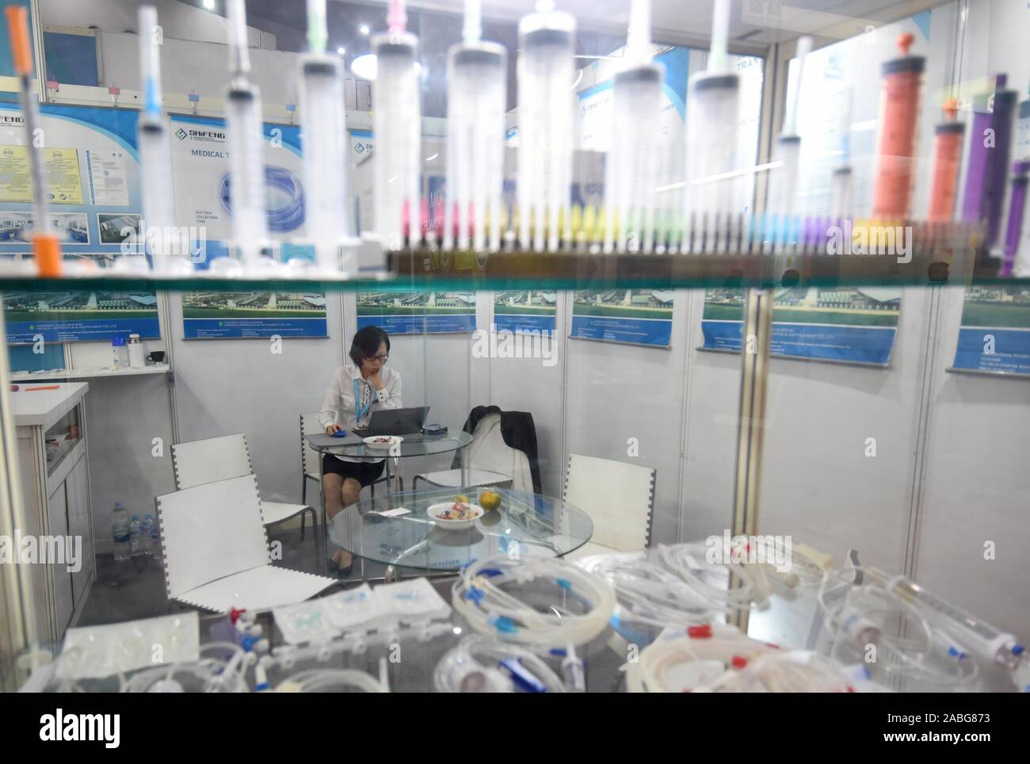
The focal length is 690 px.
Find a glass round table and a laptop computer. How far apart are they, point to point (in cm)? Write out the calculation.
Glass round table: at (464, 546), depth ≈ 192.8 cm
Laptop computer: at (395, 422), depth ≈ 290.5 cm
Difference across the image ≈ 46.3 cm
Depth difference = 290.5 − 192.8 = 97.7 cm
Distance = √(difference across the image² + depth difference²) = √(46.3² + 97.7²) = 108.1 cm
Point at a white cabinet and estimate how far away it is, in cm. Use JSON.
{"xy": [55, 502], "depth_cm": 236.3}
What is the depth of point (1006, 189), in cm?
104.4
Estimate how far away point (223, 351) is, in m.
3.456
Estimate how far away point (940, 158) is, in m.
0.993
